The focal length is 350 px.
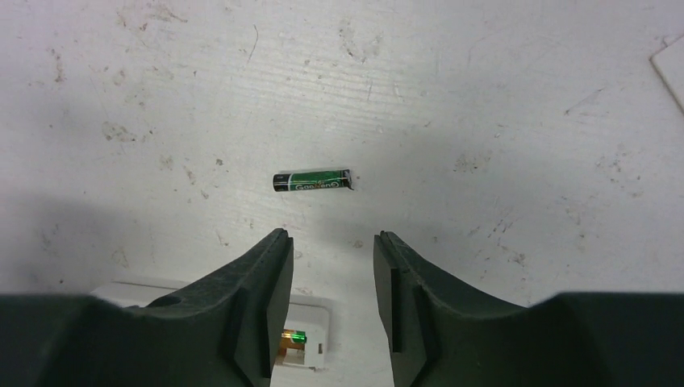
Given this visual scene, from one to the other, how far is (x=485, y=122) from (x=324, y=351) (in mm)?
154

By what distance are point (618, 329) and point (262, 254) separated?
0.304 feet

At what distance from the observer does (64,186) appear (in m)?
0.219

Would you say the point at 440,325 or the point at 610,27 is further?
the point at 610,27

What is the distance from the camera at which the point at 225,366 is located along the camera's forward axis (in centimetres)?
6.7

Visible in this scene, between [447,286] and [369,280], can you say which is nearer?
[447,286]

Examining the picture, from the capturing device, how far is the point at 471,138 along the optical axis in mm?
186

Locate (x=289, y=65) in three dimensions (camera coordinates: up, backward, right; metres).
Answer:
(0.069, -0.190, -0.027)

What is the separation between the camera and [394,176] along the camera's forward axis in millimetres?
195

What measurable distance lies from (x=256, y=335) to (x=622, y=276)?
8.00 inches

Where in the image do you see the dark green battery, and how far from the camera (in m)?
(313, 181), 0.191 m

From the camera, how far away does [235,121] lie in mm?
199

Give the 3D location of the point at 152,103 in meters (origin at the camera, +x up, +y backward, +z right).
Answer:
(0.052, -0.203, -0.109)

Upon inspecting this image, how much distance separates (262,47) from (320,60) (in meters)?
0.033

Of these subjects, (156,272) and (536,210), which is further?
(156,272)

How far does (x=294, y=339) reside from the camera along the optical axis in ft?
0.647

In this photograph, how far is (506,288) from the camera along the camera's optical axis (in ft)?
0.653

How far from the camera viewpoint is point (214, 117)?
20.0 cm
